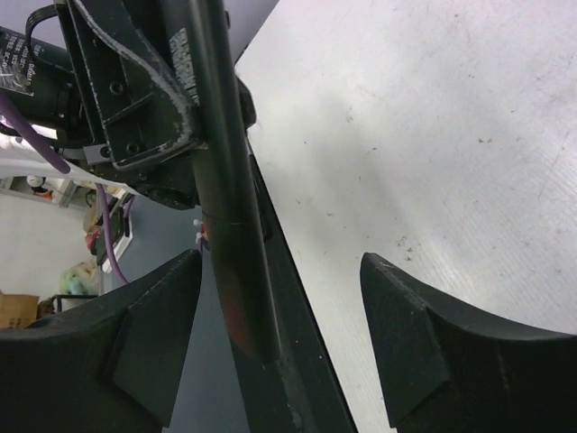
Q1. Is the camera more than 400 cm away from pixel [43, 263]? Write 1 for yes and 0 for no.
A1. 0

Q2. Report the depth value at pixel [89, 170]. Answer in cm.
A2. about 33.8 cm

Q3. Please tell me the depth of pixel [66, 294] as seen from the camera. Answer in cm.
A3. about 198.5 cm

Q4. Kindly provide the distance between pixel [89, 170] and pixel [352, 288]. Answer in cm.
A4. about 27.4 cm

